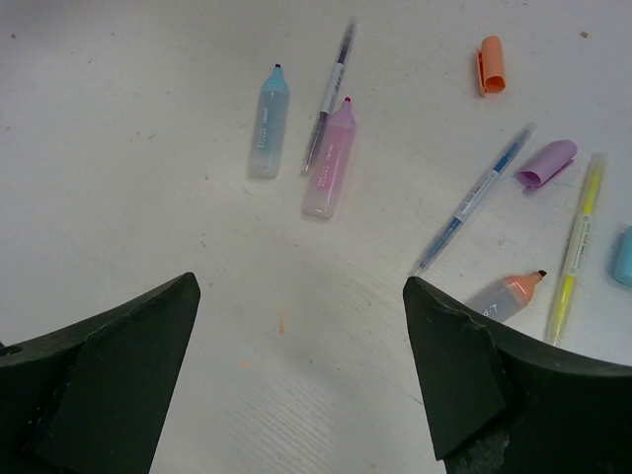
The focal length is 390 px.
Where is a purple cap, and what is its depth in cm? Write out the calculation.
Location: (554, 158)
Edge pixels: (539, 153), (556, 174)
Size in pixels = sqrt((556 - 539)^2 + (174 - 153)^2) = 27 px
Physical size: about 1.9 cm
Depth = focal length * physical size / size in pixels = 390 * 1.9 / 27 = 27.4 cm
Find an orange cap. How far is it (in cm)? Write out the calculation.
Location: (490, 61)
Edge pixels: (488, 37), (492, 92)
Size in pixels = sqrt((492 - 488)^2 + (92 - 37)^2) = 55 px
Physical size: about 4.3 cm
Depth = focal length * physical size / size in pixels = 390 * 4.3 / 55 = 30.5 cm
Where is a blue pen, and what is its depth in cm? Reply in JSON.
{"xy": [488, 180], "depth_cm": 29.2}
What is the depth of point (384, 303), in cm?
28.0
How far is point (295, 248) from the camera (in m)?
0.297
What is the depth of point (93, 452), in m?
0.083
